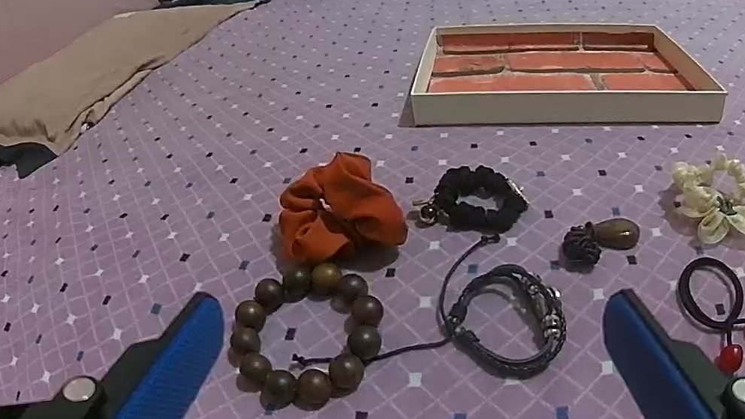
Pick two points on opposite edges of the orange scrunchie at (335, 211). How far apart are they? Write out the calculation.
Real span ≈ 6.0 cm
Edge pixels: (329, 164), (348, 252)
Span in the image = √((348 - 329)² + (252 - 164)²) = 90 px
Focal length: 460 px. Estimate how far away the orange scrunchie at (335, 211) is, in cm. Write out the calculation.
Depth = focal length · real span / span in the image = 460 · 6.0 / 90 = 30.7 cm
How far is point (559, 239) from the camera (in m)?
0.304
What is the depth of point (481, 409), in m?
0.214
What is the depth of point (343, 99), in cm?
54.2
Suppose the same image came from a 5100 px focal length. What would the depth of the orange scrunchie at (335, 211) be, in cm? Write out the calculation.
Depth = focal length · real span / span in the image = 5100 · 6.0 / 90 = 340.0 cm
